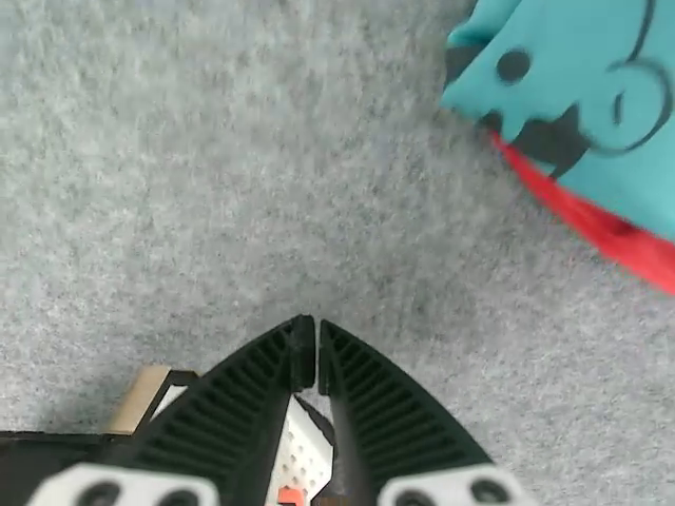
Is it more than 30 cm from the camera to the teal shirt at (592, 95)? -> No.
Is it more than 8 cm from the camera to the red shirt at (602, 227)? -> Yes.
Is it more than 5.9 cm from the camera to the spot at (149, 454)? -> Yes.
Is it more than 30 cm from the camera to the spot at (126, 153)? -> No.
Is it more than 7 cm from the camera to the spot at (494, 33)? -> Yes.
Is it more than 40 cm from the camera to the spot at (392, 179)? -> No.
